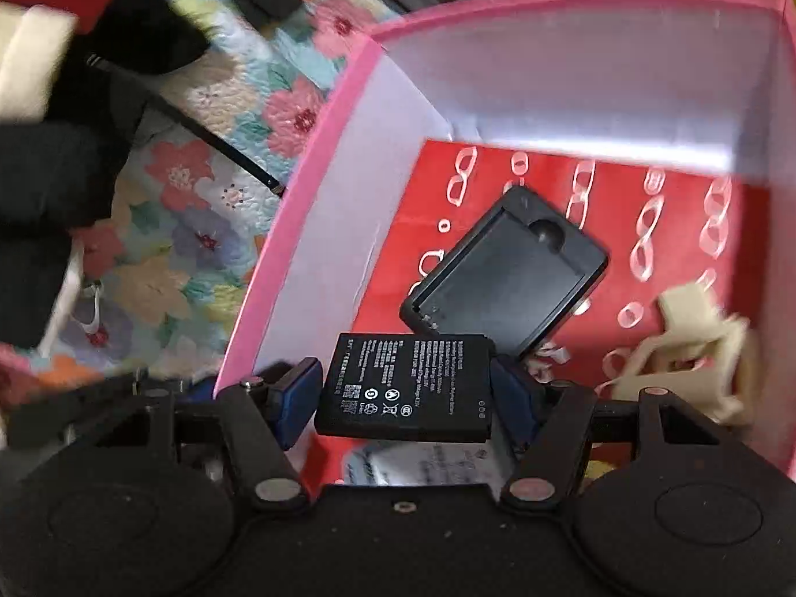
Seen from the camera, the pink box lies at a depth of 13.6 centimetres.
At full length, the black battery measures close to 5.1 centimetres.
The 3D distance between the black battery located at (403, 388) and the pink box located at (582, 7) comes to 15.7 centimetres.
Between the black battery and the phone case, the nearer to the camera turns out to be the black battery.
